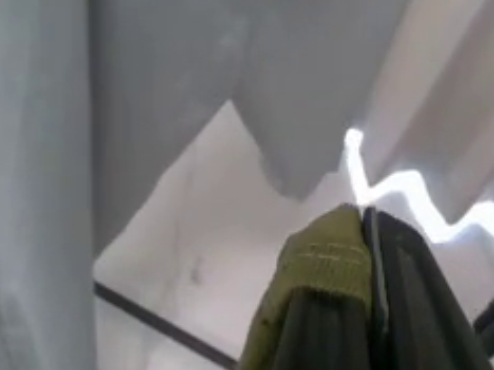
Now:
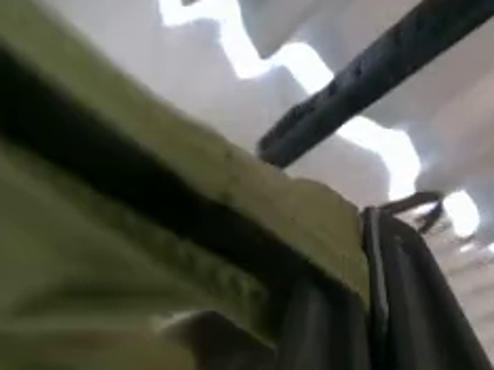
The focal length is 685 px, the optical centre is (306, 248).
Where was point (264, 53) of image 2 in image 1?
[453, 219]
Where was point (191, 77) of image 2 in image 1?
hidden
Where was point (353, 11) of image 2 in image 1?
out of view
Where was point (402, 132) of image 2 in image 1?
out of view
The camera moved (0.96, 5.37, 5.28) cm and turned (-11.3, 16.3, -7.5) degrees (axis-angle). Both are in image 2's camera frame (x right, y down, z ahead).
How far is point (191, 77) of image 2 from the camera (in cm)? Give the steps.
Match in image 1: hidden, so can't triangulate
Estimated depth ≈ 121.3 cm
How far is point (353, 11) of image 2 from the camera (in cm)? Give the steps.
Match in image 1: out of view, so can't triangulate
Estimated depth ≈ 122.4 cm
